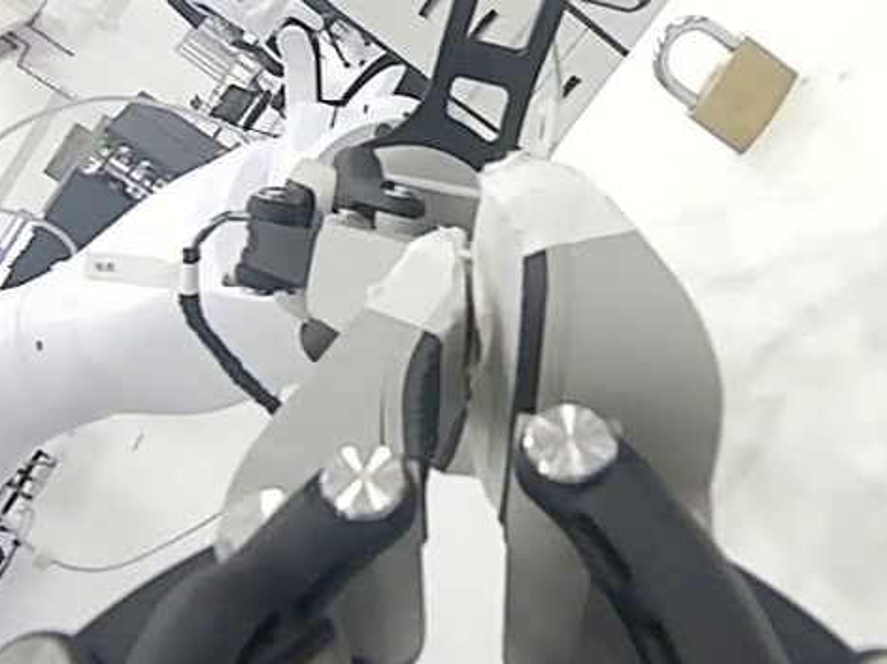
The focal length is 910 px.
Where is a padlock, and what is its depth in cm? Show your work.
Pixel: (750, 87)
Opposite edges: (689, 114), (745, 38)
Size in pixels = sqrt((745 - 689)^2 + (114 - 38)^2) = 94 px
Real size: about 4.1 cm
Depth = focal length * real size / size in pixels = 910 * 4.1 / 94 = 39.7 cm
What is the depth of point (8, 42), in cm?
575.5
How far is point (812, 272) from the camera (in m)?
0.33
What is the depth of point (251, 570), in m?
0.08
